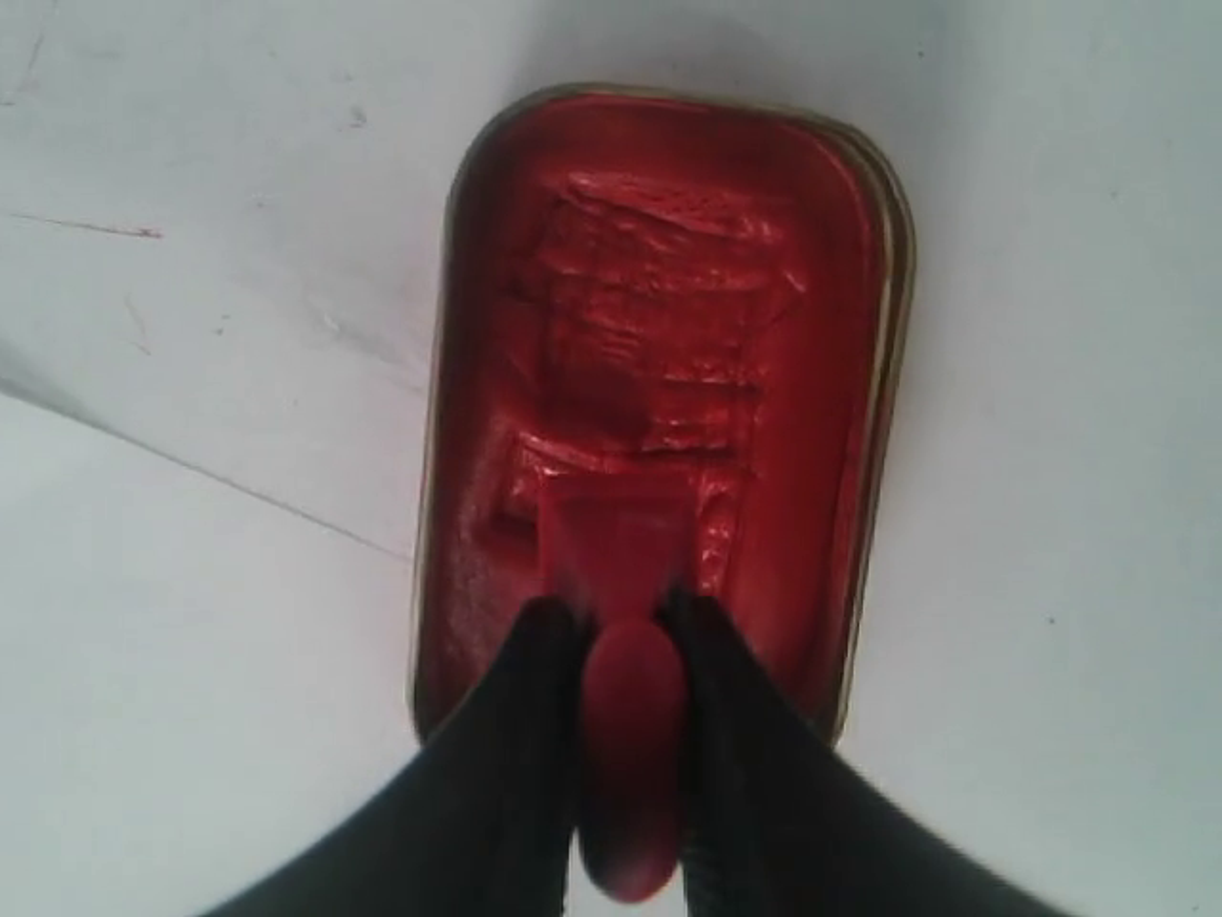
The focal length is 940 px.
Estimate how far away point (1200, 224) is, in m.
0.196
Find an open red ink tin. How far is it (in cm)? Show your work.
Location: (783, 230)
Edge pixels: (432, 403), (883, 447)
Apparent span = √((883 - 432)² + (447 - 403)²) = 453 px
Physical span ≈ 8.8 cm
Depth = focal length × physical span / apparent span = 940 × 8.8 / 453 = 18.3 cm
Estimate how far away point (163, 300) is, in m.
0.173
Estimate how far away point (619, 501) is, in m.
0.122
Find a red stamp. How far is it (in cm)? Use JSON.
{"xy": [621, 554], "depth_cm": 11.6}
